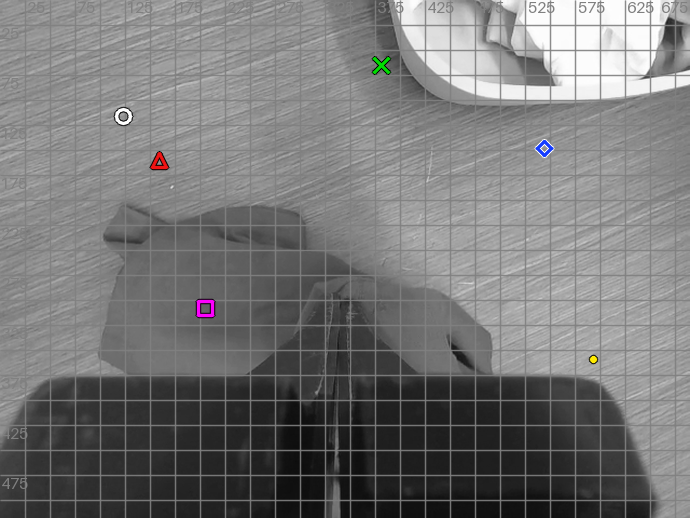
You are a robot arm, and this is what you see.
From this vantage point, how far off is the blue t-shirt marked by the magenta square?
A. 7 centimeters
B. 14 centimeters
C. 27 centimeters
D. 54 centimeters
C
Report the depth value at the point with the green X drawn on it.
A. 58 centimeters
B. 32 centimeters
B
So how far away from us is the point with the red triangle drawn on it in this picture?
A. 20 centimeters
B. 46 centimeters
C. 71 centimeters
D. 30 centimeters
D
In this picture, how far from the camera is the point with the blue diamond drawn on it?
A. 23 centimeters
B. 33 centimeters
B
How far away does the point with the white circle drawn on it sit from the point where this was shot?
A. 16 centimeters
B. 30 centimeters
B
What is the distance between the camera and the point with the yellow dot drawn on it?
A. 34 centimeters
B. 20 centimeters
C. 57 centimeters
A
